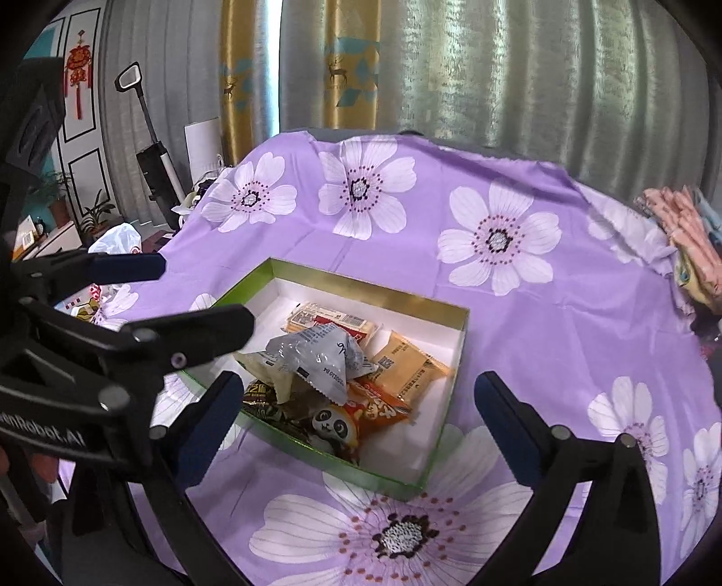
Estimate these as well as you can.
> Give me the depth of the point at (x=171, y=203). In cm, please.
111.7
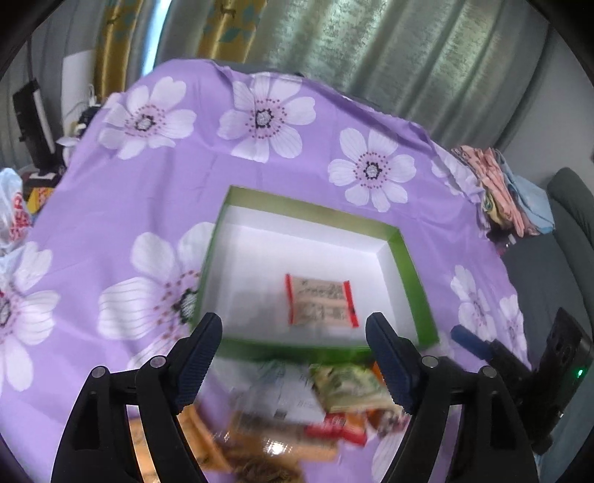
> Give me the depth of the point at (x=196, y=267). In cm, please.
26.6
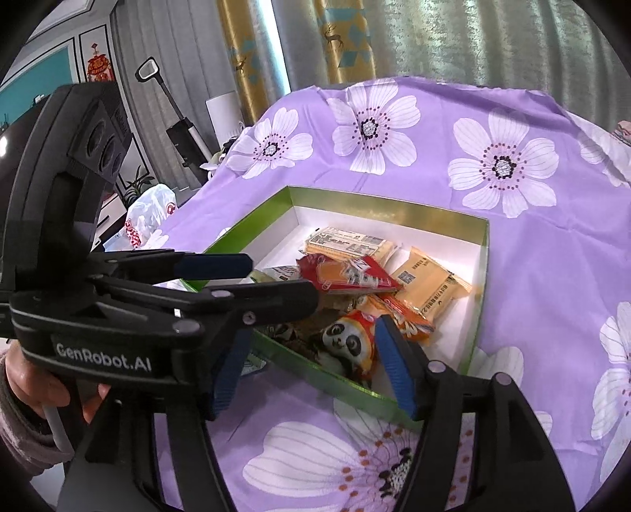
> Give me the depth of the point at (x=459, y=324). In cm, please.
19.8
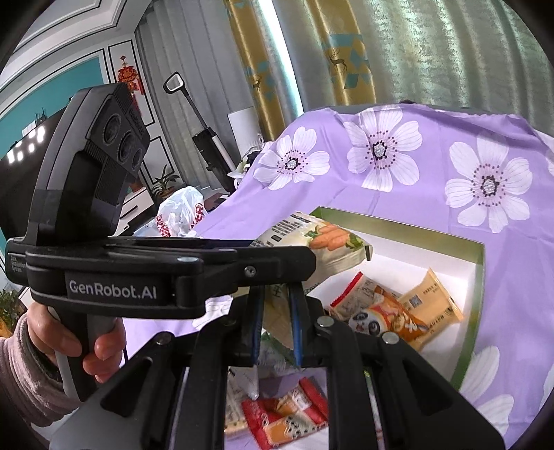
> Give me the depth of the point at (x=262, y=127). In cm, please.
121.6
